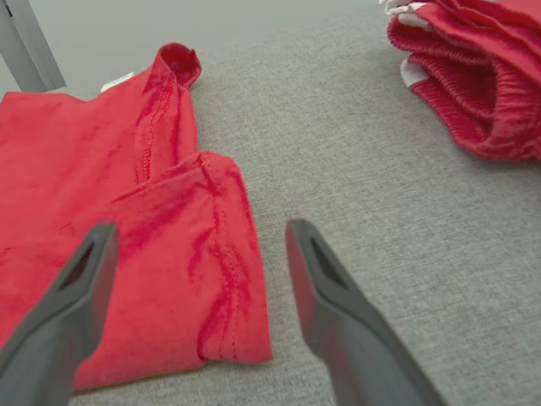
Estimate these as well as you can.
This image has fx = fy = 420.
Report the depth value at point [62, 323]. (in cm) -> about 7.0 centimeters
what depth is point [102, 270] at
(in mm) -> about 85 millimeters
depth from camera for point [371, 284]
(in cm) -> about 17.4 centimeters
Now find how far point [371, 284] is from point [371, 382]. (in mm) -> about 105 millimeters
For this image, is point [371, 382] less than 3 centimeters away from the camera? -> no
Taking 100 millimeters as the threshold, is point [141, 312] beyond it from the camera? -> yes
